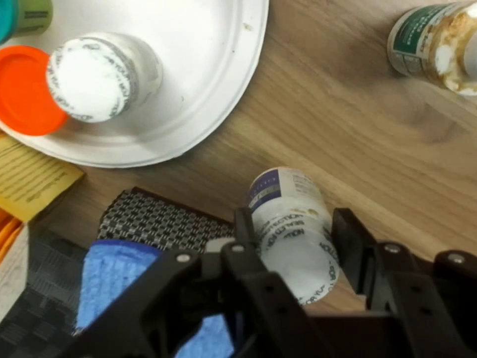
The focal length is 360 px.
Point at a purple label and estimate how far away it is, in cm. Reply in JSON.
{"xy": [266, 188], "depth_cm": 19.6}
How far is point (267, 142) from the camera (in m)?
0.27
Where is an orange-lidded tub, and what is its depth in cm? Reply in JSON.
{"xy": [24, 89], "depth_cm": 21.1}
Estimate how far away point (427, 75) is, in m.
0.19
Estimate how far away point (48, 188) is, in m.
0.25
